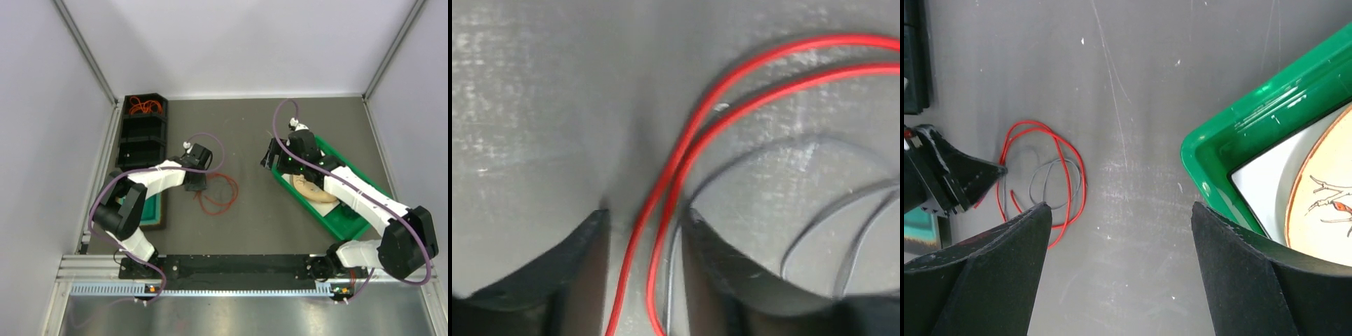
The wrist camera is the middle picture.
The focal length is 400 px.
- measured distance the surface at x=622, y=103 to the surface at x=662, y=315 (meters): 0.098
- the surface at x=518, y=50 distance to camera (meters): 0.120
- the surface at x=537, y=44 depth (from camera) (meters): 0.119
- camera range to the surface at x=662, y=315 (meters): 0.175
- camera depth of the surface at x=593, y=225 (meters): 0.121
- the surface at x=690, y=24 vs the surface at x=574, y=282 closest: surface at x=574, y=282
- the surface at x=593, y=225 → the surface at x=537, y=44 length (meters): 0.058
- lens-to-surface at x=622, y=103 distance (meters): 0.130
